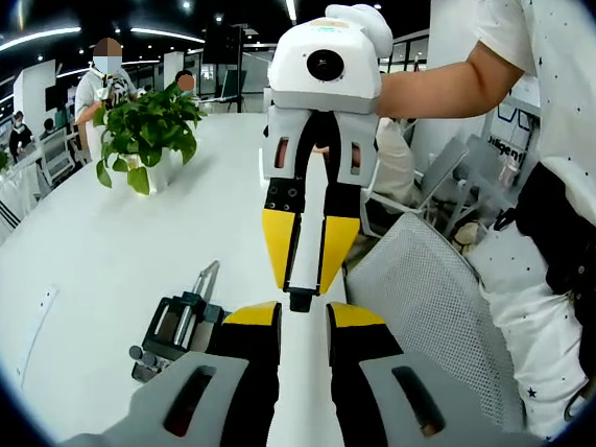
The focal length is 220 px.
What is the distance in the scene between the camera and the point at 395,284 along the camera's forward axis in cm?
28.6

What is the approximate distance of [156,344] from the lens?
0.20 metres

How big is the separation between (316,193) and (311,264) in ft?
1.60

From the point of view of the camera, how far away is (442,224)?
151.6 centimetres

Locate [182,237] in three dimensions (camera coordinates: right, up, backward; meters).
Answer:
(-0.245, -0.033, -0.422)

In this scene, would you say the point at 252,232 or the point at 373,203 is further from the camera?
the point at 373,203

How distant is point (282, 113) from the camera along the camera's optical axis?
0.15 m

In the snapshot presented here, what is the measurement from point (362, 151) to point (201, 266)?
34.0 cm

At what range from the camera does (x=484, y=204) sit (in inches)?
47.80

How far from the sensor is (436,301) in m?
0.22

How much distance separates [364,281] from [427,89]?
0.30 m

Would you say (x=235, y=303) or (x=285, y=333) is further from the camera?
(x=235, y=303)

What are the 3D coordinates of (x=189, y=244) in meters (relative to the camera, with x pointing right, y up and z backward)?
(-0.220, -0.046, -0.409)

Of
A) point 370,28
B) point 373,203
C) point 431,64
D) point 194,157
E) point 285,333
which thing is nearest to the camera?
point 370,28

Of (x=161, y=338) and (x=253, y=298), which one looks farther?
(x=253, y=298)

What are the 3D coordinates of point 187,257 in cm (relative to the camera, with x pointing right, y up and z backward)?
(-21.0, -6.7, -38.1)

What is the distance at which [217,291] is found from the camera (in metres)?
0.33

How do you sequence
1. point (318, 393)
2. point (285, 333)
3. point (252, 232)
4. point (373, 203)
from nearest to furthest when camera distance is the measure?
point (318, 393), point (285, 333), point (252, 232), point (373, 203)

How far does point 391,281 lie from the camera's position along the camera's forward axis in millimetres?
291

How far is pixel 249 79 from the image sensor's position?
15.262 ft

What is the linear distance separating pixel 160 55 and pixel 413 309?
6.64 metres

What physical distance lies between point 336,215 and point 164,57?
6.51 metres

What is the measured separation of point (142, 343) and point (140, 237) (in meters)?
0.26
